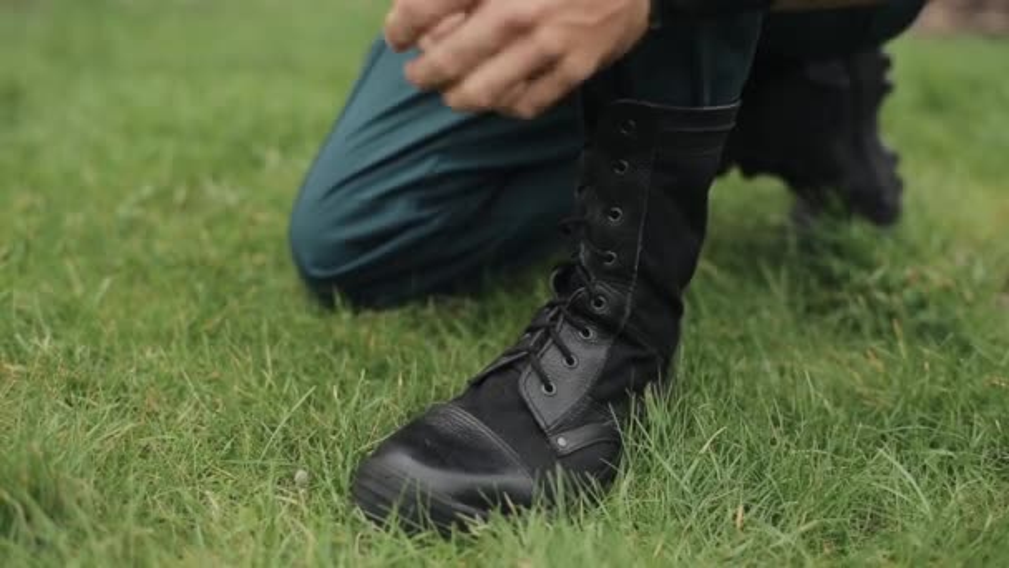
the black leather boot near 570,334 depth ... 1096 mm
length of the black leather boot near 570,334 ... 330 mm
